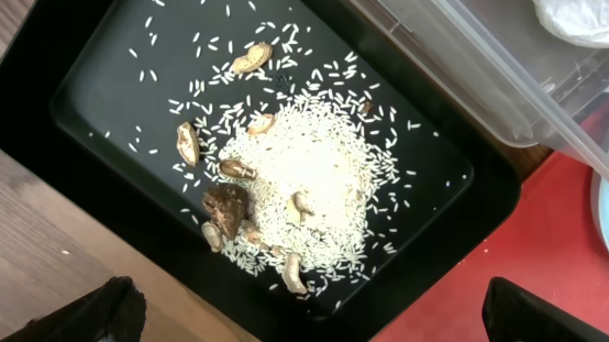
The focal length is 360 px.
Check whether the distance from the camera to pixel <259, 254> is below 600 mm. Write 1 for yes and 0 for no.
1

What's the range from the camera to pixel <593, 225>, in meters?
0.24 m

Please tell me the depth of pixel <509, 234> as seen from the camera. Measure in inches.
10 in

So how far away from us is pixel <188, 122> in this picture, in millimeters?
232 mm

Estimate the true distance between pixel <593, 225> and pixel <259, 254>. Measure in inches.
9 in

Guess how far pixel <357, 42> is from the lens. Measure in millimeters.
215 mm

